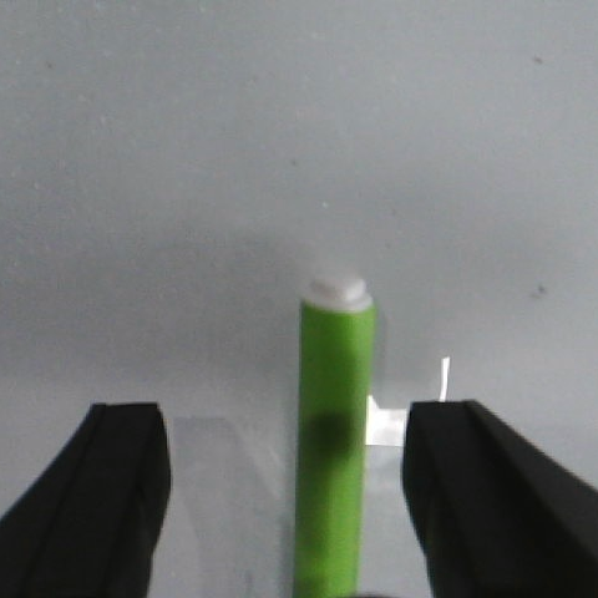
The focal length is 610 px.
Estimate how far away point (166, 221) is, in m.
0.137
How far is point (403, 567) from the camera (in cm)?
15.4
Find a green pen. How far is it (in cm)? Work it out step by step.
Location: (338, 310)
Edge pixels: (298, 436), (364, 438)
Apparent size = sqrt((364 - 298)^2 + (438 - 436)^2) = 66 px
Real size ≈ 1.5 cm
Depth = focal length * real size / apparent size = 610 * 1.5 / 66 = 13.9 cm
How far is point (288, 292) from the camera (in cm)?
14.0
